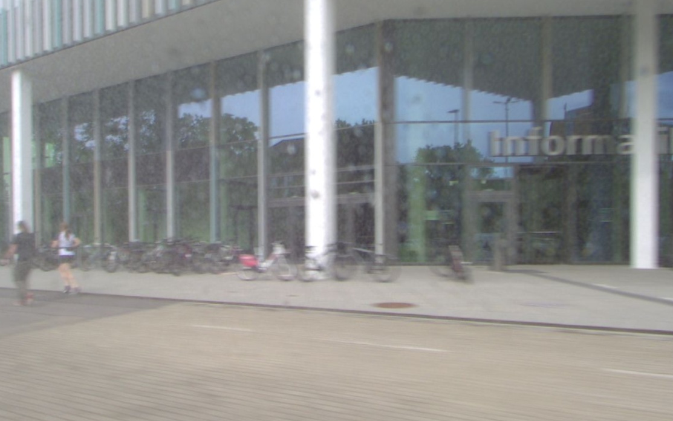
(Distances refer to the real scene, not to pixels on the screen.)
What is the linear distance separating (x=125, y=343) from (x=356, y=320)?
3.52m

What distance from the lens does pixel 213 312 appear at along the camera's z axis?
33.5ft

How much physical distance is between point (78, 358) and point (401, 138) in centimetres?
1499

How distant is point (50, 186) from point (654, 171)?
26.1 meters

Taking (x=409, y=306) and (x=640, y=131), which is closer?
(x=409, y=306)

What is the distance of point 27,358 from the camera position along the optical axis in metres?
6.68

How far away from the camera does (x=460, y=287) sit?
13485 millimetres

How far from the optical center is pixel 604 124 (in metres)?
21.7

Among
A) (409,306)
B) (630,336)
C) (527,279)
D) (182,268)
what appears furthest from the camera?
(182,268)

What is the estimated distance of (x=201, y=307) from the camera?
11.0 m

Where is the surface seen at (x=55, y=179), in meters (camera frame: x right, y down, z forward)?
(-14.38, -1.54, 29.02)

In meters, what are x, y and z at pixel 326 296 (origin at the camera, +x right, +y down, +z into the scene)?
(-0.22, 1.73, 12.35)

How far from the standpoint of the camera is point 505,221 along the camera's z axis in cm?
2025

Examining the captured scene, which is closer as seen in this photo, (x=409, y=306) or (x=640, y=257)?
(x=409, y=306)

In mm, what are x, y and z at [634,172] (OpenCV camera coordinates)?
(8894, -1065, 19249)

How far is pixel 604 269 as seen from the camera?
1859cm

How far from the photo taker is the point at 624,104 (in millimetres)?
20624

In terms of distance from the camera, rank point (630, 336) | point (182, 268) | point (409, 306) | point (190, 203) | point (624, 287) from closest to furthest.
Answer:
1. point (630, 336)
2. point (409, 306)
3. point (624, 287)
4. point (182, 268)
5. point (190, 203)

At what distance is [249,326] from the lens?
8.62 m

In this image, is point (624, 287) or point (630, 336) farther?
point (624, 287)

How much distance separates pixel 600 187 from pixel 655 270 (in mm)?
4172

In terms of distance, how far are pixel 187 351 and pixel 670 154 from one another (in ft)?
62.5

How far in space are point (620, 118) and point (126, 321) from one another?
17656 mm
